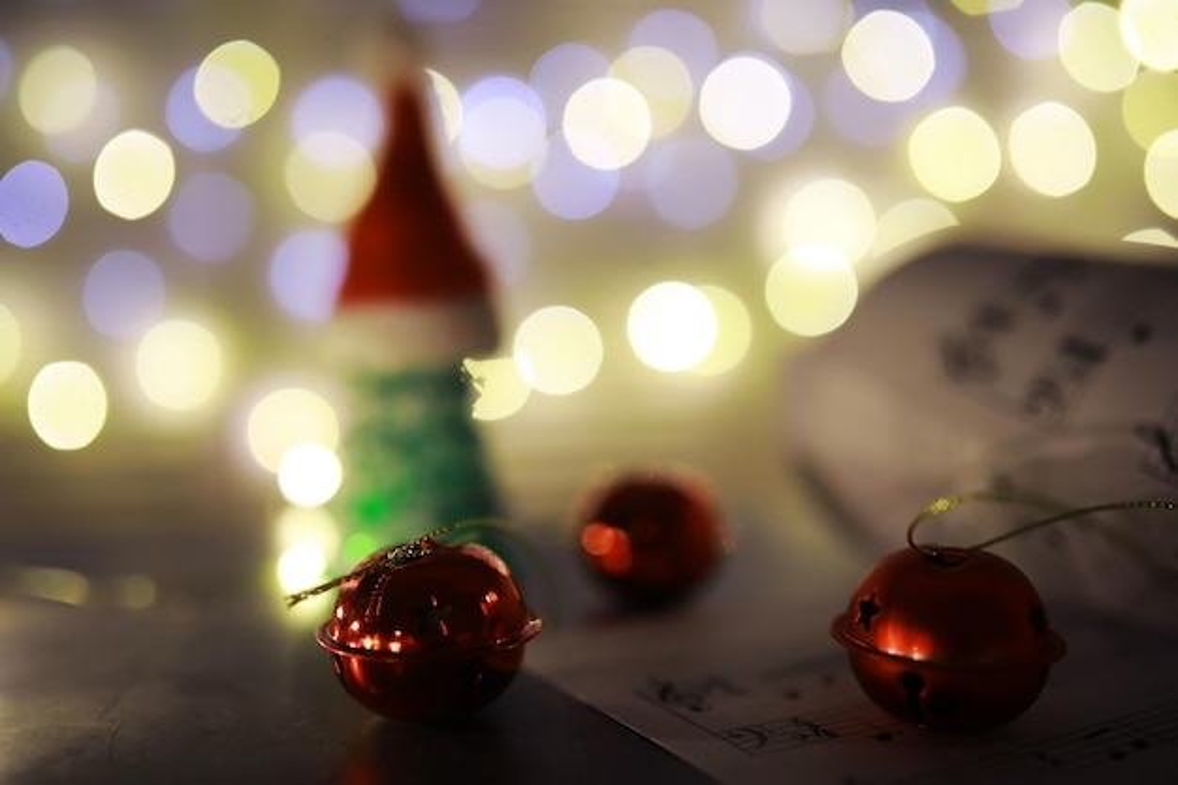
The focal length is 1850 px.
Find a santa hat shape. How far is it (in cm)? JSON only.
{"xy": [413, 258], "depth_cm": 39.1}
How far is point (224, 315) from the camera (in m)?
0.53
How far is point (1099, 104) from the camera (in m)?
0.56
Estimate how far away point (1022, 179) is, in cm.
57.6
